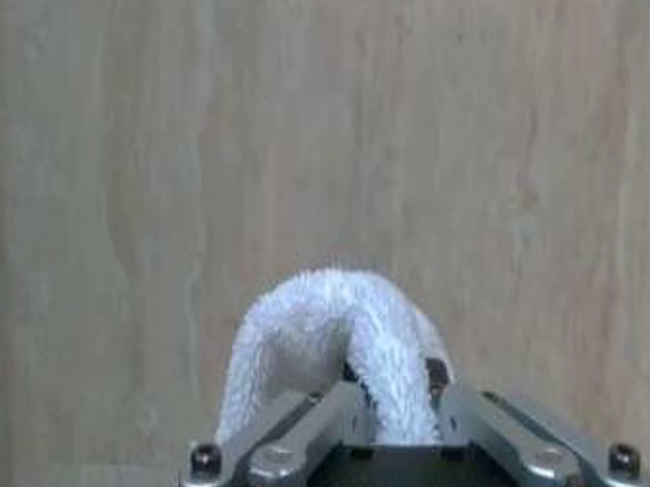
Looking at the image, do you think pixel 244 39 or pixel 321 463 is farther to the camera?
pixel 244 39

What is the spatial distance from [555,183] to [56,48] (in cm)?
32.2

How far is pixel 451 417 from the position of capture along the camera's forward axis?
0.523 ft

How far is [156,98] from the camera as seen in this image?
0.391 meters

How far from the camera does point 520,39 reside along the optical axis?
1.244 ft

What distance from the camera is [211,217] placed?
0.404 meters

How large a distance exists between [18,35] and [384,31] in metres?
0.227

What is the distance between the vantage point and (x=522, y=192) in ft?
1.297

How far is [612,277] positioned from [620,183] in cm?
4.7

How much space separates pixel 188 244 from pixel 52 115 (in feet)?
0.340

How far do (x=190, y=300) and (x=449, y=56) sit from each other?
205 mm

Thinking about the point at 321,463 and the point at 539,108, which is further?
the point at 539,108

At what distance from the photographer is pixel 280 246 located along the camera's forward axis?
15.97 inches

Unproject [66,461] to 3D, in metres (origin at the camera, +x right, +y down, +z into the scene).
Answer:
(-0.174, 0.109, 0.438)

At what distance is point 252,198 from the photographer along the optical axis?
0.401m

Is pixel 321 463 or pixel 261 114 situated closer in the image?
pixel 321 463

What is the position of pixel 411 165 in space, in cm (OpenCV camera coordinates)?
(5.6, -3.8, 39.4)

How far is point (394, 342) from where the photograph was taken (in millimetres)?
176

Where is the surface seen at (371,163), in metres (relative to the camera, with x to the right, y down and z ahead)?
(0.030, -0.039, 0.395)

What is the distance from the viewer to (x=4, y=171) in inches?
15.82

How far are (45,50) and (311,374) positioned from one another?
29.1 cm
